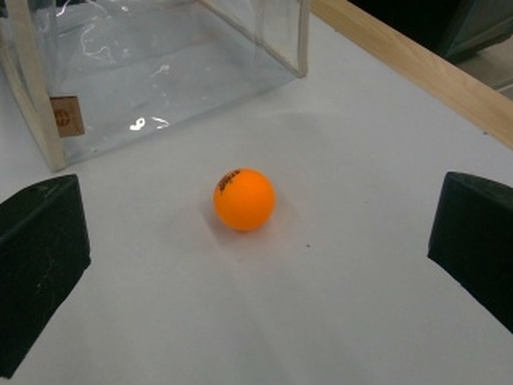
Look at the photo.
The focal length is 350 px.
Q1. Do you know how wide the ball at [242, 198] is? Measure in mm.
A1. 38

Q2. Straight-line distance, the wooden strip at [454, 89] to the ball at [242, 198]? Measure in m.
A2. 0.301

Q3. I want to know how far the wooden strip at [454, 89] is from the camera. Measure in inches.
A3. 14.6

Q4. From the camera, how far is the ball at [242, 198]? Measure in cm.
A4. 21.3

